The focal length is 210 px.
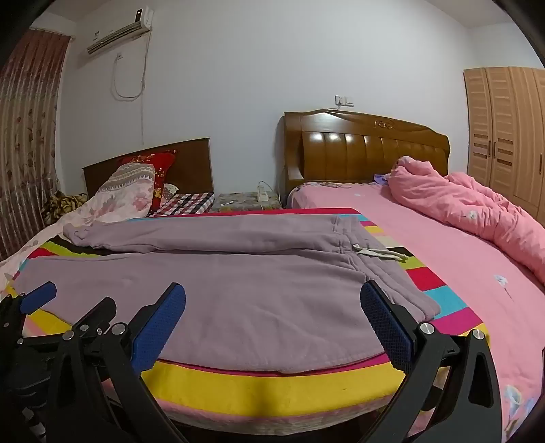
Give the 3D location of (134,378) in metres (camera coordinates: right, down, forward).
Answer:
(-0.042, 0.046, 0.039)

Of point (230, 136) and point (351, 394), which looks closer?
point (351, 394)

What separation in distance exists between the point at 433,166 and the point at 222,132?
1.96 m

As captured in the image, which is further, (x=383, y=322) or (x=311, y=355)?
(x=311, y=355)

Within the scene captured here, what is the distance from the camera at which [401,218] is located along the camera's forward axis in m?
0.81

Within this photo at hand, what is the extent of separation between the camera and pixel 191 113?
4.724 ft

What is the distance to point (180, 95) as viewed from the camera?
4.487 ft

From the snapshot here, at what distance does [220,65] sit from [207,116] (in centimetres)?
46.9

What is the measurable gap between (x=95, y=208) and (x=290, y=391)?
166.8 cm

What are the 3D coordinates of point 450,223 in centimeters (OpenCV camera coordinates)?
(77.6, -1.0, 69.0)

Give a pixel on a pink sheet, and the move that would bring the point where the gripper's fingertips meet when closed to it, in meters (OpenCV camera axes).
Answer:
(443, 273), offset (0.452, 0.091, 0.291)

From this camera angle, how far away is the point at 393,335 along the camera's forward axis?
6.9 cm

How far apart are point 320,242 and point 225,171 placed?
1.43 meters

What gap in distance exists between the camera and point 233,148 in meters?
1.58

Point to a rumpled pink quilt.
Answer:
(477, 211)

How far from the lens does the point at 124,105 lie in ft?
4.30

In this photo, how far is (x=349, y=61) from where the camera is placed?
134.6 centimetres

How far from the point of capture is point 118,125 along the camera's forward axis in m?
1.37

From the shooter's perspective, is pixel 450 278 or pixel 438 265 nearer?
pixel 450 278
